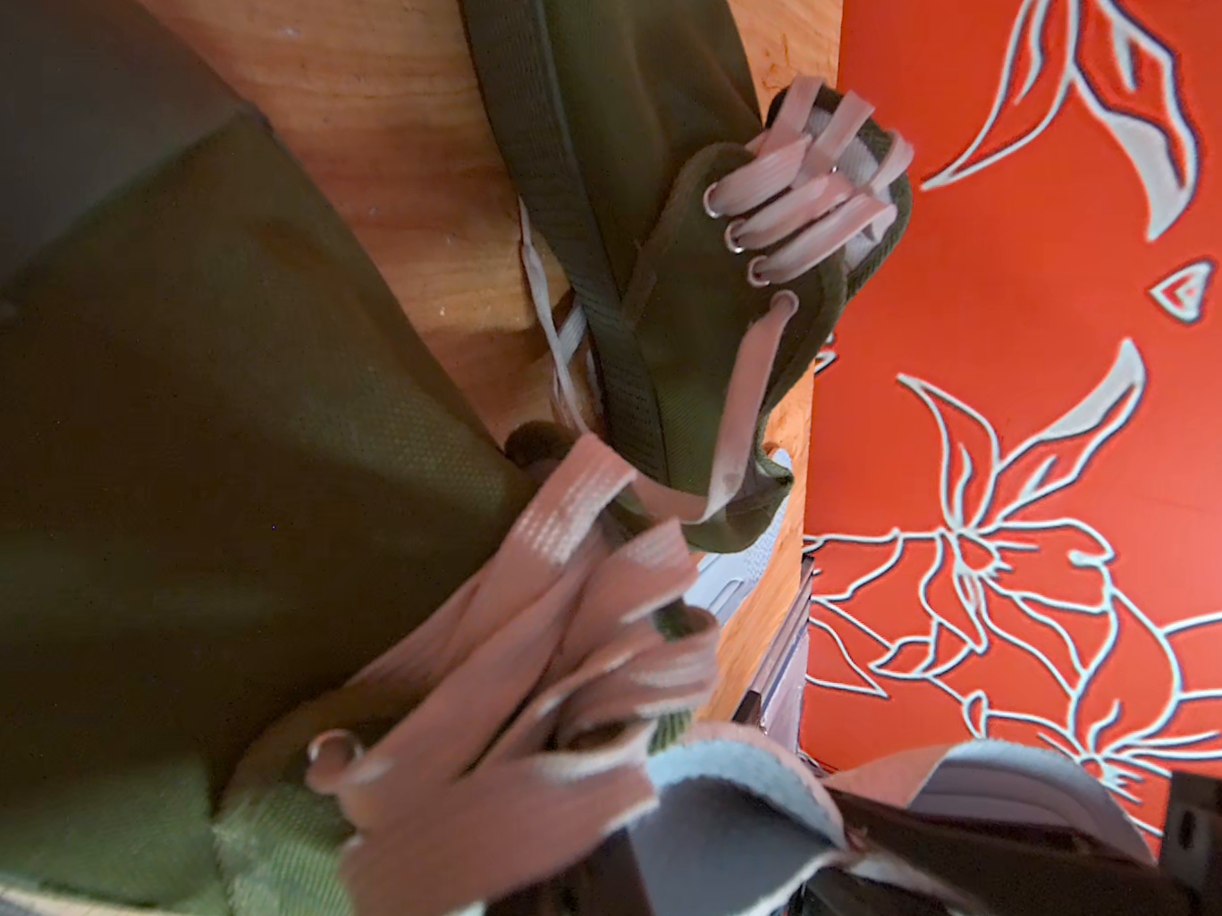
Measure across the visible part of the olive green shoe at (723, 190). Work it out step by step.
True size ~ 10.7 cm
Edge pixels: (556, 254), (885, 130)
Apparent size = sqrt((885 - 556)**2 + (254 - 130)**2) = 352 px
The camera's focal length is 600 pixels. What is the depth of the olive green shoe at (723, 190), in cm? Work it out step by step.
Depth = focal length * true size / apparent size = 600 * 10.7 / 352 = 18.2 cm
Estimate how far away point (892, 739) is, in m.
0.71
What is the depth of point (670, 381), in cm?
19.6
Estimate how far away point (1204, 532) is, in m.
0.50
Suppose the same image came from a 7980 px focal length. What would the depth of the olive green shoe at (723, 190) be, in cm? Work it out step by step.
Depth = focal length * true size / apparent size = 7980 * 10.7 / 352 = 242.6 cm
